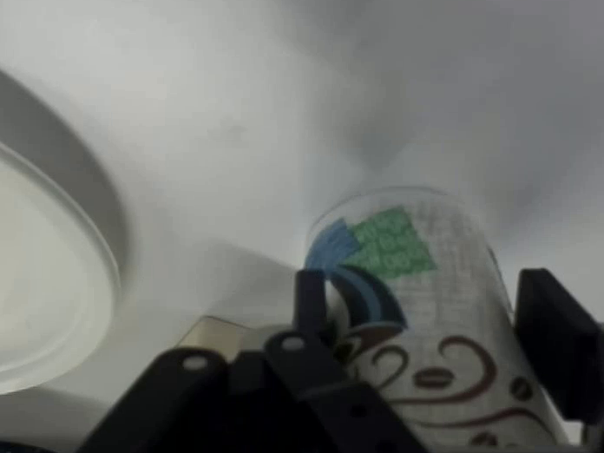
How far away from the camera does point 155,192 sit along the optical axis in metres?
0.20

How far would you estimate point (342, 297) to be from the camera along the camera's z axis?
16.7 centimetres

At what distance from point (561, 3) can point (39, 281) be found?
0.608 ft

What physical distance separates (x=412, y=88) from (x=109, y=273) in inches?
4.38

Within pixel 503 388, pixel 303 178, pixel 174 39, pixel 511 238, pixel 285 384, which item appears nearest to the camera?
pixel 285 384

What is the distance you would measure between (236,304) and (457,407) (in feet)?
0.40

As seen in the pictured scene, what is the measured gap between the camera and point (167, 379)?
0.11m

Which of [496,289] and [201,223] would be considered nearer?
[496,289]

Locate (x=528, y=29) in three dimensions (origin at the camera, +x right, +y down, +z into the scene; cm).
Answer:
(5.7, -4.9, 15.7)

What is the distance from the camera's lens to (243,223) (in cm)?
20.8

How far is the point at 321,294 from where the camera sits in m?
0.15

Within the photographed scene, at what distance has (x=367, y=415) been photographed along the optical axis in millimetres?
95

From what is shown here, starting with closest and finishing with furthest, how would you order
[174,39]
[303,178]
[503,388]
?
[503,388], [174,39], [303,178]

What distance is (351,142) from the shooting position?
0.18 m

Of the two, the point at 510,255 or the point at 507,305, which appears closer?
the point at 507,305

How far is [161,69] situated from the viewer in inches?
6.51

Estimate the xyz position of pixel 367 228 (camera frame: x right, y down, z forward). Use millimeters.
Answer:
(19, 1, 183)

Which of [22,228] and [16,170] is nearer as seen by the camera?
[16,170]

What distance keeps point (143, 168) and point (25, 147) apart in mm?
33

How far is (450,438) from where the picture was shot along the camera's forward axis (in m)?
0.13

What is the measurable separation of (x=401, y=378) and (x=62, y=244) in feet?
0.40

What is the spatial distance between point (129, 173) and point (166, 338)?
89 millimetres

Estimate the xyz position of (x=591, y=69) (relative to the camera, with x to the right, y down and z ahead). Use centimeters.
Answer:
(7.6, -4.1, 16.6)
